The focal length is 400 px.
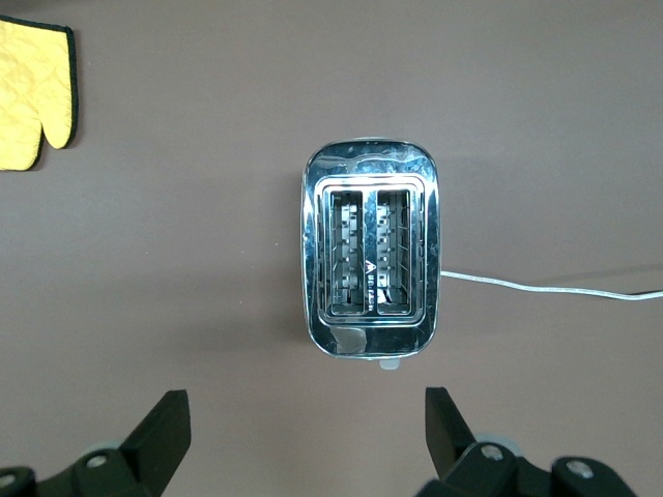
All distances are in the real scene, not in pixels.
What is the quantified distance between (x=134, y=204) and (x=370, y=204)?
1.342 feet

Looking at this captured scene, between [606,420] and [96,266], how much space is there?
854mm

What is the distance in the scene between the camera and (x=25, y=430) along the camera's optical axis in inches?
26.66

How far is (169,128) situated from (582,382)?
2.497ft

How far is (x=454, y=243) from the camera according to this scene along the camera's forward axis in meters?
0.616

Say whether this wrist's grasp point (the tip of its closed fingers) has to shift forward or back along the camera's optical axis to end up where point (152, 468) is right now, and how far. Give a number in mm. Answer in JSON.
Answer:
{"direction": "back", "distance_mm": 43}

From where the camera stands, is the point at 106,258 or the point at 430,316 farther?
the point at 106,258

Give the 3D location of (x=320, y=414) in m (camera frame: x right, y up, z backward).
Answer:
(-0.022, -0.269, -0.653)

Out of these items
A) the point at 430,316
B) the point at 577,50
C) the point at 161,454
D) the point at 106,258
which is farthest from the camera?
the point at 106,258

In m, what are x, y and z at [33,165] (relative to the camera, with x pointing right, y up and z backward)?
(-0.478, 0.135, -0.632)

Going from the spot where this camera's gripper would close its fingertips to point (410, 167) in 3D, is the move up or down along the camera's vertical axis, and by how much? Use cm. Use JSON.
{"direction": "up", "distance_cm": 14.8}

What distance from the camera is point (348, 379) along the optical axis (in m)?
0.645

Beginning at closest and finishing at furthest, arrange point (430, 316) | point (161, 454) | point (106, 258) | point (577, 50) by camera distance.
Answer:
point (161, 454) < point (430, 316) < point (577, 50) < point (106, 258)

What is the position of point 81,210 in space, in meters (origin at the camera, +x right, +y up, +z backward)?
(-0.406, 0.063, -0.638)

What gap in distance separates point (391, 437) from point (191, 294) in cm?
39.9

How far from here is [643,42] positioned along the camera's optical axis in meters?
0.576

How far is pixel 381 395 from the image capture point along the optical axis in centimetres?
64.5

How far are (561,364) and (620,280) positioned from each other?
0.158 metres

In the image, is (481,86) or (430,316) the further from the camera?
(481,86)

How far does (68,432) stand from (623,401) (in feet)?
2.990

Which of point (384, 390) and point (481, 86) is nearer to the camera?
point (481, 86)

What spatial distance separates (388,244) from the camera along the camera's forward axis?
492 millimetres

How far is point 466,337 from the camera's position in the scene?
2.063 ft

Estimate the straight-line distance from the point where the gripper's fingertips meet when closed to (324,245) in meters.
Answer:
0.292

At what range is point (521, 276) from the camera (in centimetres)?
61.5

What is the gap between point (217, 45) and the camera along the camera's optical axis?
0.605m

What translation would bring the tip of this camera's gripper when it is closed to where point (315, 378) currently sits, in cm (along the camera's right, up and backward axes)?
(-1.9, -14.8, -48.4)
